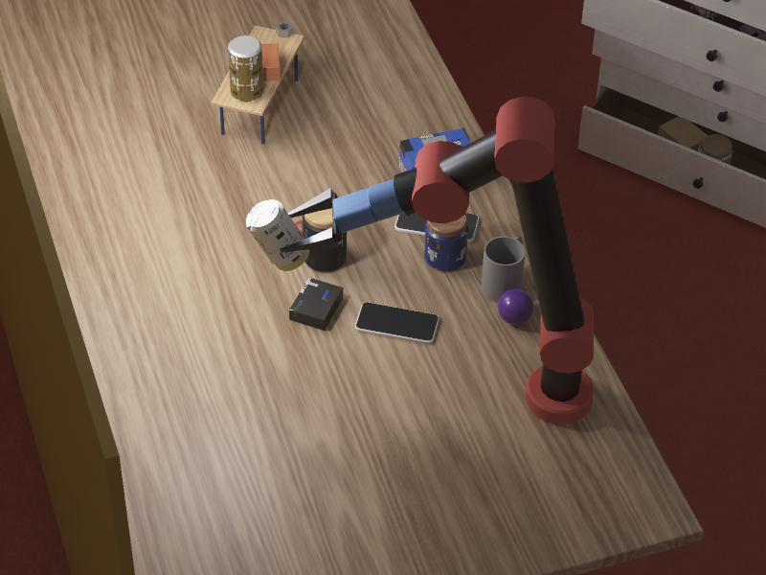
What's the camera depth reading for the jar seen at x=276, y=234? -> Around 3.15 metres.
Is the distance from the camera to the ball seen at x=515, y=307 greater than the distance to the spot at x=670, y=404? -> Nope.
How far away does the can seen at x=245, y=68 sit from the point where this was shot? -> Around 3.76 metres.
